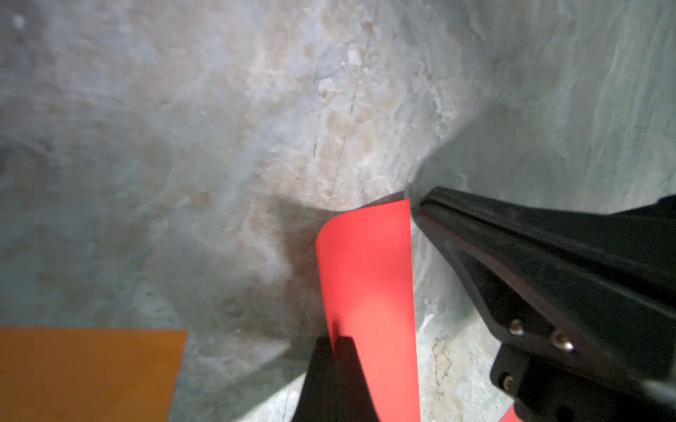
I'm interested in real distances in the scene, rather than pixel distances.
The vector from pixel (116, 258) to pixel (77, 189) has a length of 1.9cm.
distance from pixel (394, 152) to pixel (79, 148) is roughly 10.2cm
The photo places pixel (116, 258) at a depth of 6.6cm.
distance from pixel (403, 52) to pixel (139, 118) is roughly 9.8cm
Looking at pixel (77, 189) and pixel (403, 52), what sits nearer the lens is pixel (77, 189).
